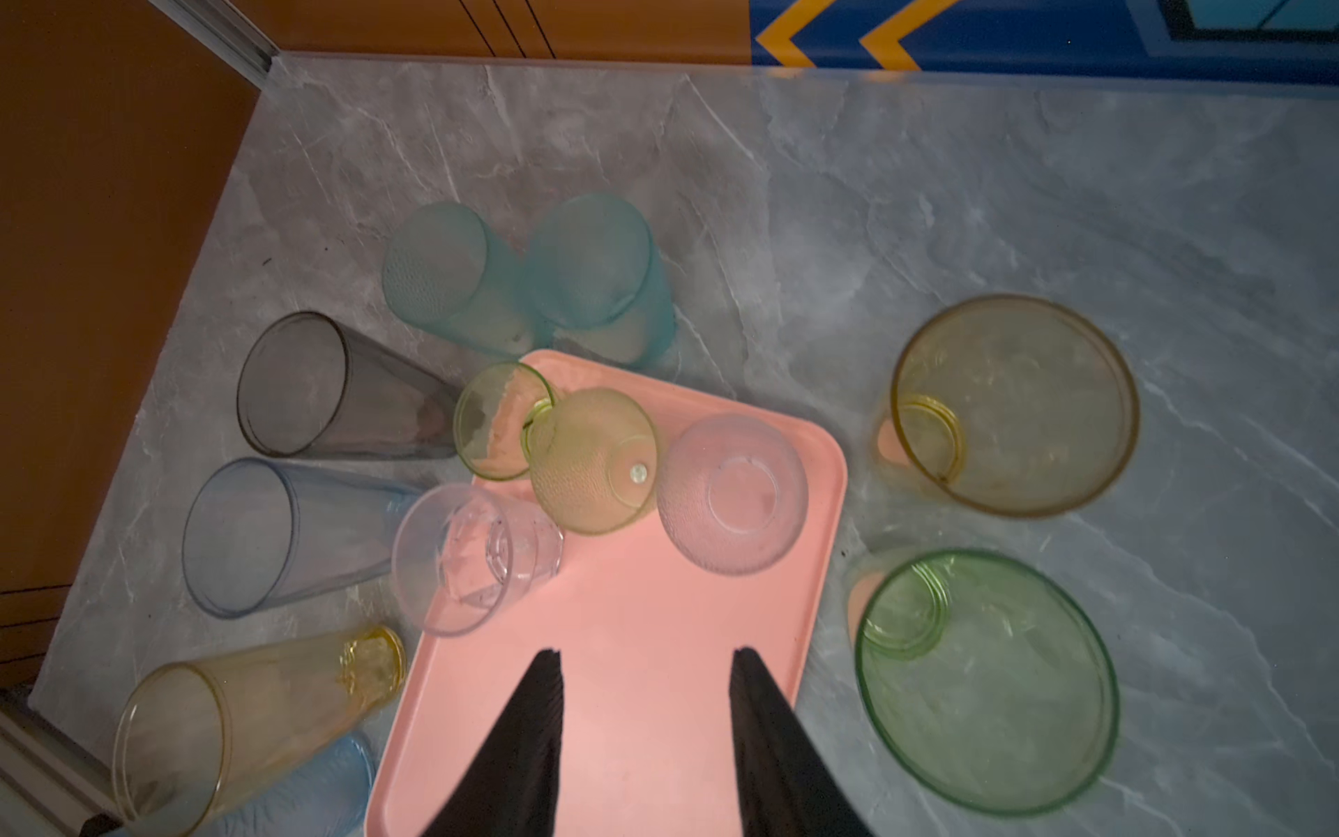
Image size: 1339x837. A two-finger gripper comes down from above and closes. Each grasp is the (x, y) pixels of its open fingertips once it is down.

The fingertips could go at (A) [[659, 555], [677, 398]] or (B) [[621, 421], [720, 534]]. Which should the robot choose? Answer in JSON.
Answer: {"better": "A", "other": "too_narrow"}

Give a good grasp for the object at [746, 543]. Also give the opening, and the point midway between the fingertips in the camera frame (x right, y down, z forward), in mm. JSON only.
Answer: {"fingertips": [[654, 548], [682, 409]], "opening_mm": 77, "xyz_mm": [8, 38, 279]}

